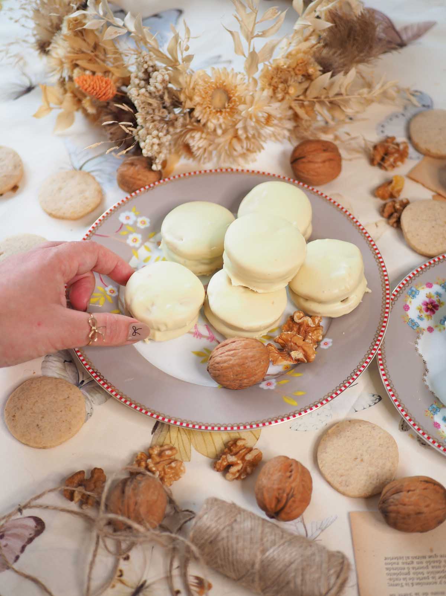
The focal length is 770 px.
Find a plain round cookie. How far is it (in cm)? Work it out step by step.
Position in the image: (45, 412)
Edge pixels: (5, 421), (84, 403)
Span in pixels = sqrt((84 - 5)**2 + (421 - 403)**2) = 81 px
Physical span ~ 5.2 cm
Depth = focal length * physical span / span in pixels = 770 * 5.2 / 81 = 49.4 cm
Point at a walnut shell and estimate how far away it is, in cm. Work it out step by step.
Position in the image: (284, 489)
Edge pixels: (283, 521), (284, 455)
Span in pixels = sqrt((284 - 283)**2 + (521 - 455)**2) = 66 px
Physical span ~ 3.8 cm
Depth = focal length * physical span / span in pixels = 770 * 3.8 / 66 = 44.3 cm
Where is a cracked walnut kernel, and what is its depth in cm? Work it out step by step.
Position in the image: (297, 340)
Edge pixels: (274, 365), (319, 316)
Span in pixels = sqrt((319 - 274)**2 + (365 - 316)**2) = 67 px
Physical span ~ 4.3 cm
Depth = focal length * physical span / span in pixels = 770 * 4.3 / 67 = 49.4 cm
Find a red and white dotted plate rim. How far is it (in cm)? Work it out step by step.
Position in the image: (277, 420)
Edge pixels: (96, 379), (377, 248)
Span in pixels = sqrt((377 - 96)**2 + (379 - 248)**2) = 310 px
Physical span ~ 19.3 cm
Depth = focal length * physical span / span in pixels = 770 * 19.3 / 310 = 47.9 cm
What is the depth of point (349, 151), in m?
0.624
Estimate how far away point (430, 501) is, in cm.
44.5
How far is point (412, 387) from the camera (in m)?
0.492
